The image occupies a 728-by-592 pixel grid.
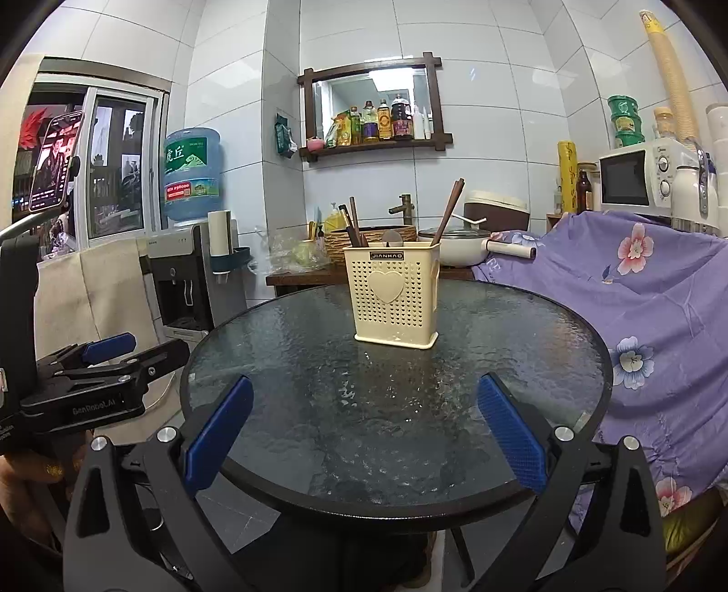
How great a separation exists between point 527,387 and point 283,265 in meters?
1.007

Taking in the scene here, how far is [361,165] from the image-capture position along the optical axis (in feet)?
4.383

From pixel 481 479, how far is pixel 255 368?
1.130 ft

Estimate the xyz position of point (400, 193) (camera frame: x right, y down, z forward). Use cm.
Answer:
(18.4, -50.3, 133.8)

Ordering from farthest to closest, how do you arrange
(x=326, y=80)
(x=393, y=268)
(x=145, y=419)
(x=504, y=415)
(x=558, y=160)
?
1. (x=326, y=80)
2. (x=558, y=160)
3. (x=145, y=419)
4. (x=393, y=268)
5. (x=504, y=415)

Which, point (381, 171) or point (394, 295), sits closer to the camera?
point (394, 295)

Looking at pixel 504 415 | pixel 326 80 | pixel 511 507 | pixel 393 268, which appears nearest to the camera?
pixel 504 415

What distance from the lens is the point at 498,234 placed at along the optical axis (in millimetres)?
1012

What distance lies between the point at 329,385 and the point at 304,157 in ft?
4.409

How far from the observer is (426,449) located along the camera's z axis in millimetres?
227

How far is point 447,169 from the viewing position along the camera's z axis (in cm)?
125.4

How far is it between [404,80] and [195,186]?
1154 mm

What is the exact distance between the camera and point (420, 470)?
0.668 feet

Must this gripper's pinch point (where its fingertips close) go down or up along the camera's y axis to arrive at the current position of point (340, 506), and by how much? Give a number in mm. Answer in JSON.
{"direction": "down", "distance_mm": 126}

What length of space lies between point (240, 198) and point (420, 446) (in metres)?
1.182

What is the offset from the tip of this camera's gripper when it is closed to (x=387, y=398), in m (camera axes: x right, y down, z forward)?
(0.026, 0.086, 0.183)

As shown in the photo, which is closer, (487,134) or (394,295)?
(394,295)

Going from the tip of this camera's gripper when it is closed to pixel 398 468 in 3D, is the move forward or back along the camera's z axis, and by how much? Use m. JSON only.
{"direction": "forward", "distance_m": 0.079}

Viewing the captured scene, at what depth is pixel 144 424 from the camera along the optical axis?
2.766ft

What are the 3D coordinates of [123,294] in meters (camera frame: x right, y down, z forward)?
(-0.979, 0.001, 0.830)

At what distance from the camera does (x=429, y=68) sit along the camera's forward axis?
1.068 m

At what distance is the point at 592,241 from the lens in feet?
2.449

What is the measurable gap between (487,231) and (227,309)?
1.101 m

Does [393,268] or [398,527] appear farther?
[393,268]

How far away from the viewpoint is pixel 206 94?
3.188 feet

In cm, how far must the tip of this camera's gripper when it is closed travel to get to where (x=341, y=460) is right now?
15.0

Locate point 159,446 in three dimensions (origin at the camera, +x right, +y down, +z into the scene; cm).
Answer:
(-6.2, 4.6, 5.8)
